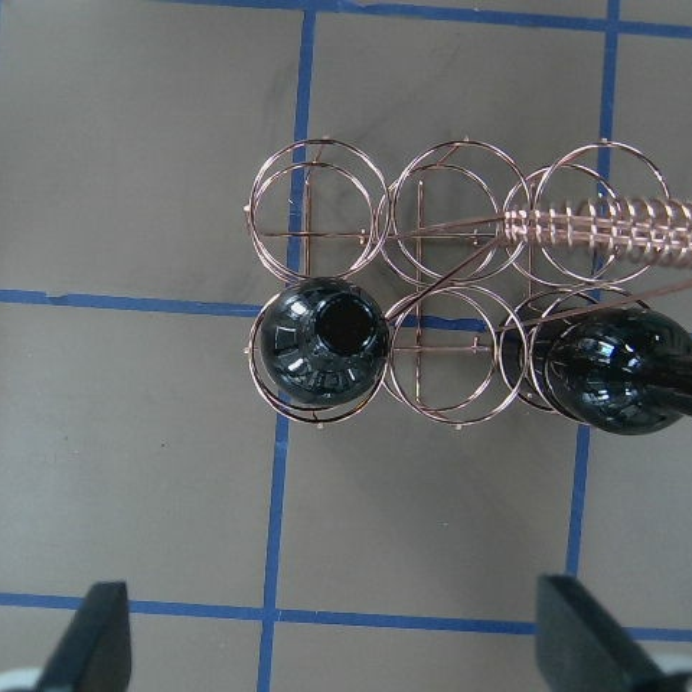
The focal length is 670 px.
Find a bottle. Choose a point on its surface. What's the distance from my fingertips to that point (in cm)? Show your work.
Where the fingertips would meet: at (329, 592), depth: about 16.0 cm
Bottle: at (325, 335), depth: about 26.7 cm
Ahead = object depth - fingertip depth = 26.7 - 16.0 = 10.7 cm
Right of the fingertips: about 0.6 cm
Down from the fingertips: about -6.3 cm
Straight-line distance = sqrt(ahead^2 + right^2 + down^2) = sqrt(10.7^2 + 0.6^2 + (-6.3)^2) = 12.4 cm
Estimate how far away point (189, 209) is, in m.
0.516
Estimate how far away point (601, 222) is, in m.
0.201
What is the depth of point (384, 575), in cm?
52.6
